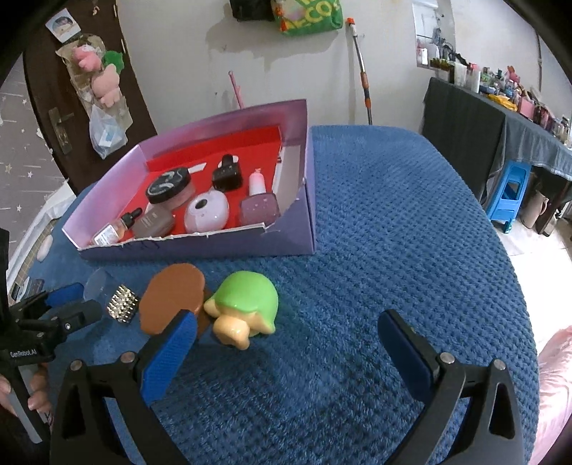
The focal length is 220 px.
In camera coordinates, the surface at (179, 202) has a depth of 24 cm.
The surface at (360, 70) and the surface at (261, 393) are 139 cm apart.
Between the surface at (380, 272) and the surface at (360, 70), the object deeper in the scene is the surface at (360, 70).
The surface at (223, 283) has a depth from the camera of 13 cm.
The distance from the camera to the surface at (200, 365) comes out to 12 cm.
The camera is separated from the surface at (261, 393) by 11 cm.
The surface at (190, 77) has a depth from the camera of 93 cm.
